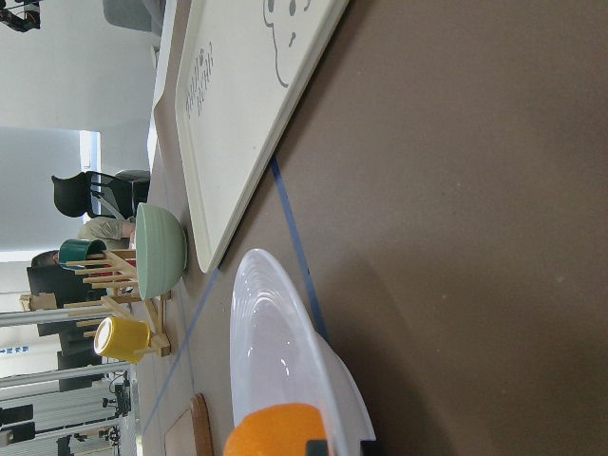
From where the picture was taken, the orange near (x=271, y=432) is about 18.3 cm away.
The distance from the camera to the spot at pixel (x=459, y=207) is 16.1 cm.
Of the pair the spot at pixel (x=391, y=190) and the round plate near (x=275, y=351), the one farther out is the round plate near (x=275, y=351).
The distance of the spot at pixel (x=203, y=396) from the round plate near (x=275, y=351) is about 31.6 cm.
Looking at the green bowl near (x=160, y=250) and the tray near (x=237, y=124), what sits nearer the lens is the tray.
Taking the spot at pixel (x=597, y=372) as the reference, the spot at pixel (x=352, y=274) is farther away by 10.9 cm.
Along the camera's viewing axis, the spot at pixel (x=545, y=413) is 13.2 cm out.
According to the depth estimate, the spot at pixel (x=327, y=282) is 25.2 cm from the camera.
